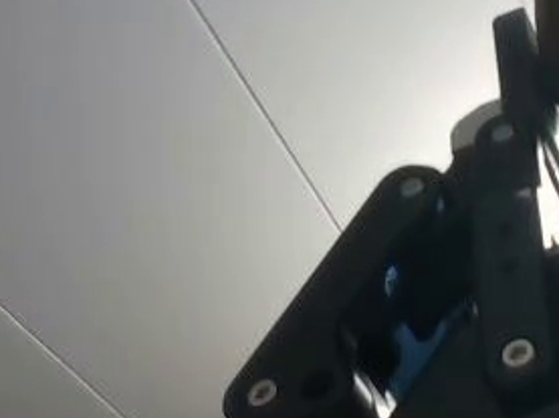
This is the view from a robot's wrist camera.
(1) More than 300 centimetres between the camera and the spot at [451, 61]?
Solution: Nope.
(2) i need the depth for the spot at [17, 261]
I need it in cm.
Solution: 155.4 centimetres.
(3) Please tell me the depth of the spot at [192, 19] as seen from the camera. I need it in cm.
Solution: 145.1 centimetres.
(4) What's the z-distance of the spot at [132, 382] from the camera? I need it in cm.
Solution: 179.0 centimetres.
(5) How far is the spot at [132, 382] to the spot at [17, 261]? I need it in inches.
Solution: 12.5 inches.
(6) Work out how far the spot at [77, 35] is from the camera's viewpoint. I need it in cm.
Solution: 139.7 centimetres.
